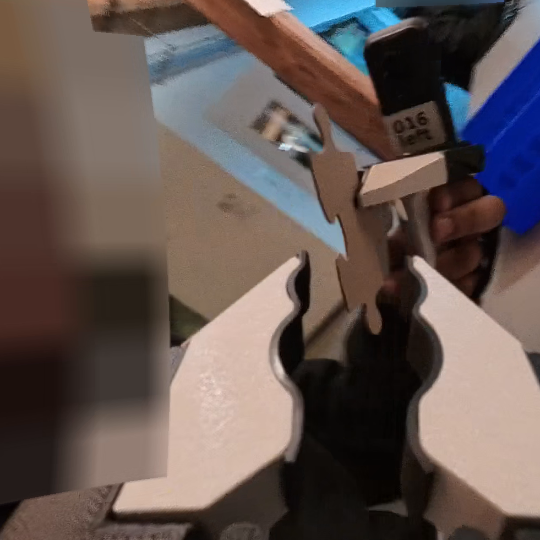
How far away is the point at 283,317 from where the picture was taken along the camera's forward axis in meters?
0.10

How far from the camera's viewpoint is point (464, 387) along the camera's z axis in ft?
0.25

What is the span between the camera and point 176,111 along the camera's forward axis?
15.521 ft

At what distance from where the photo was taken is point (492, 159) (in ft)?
1.39

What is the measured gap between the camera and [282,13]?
6.232 feet

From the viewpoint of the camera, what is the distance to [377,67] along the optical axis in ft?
0.96

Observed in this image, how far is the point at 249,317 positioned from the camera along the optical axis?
105 mm

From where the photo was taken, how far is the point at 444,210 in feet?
0.78
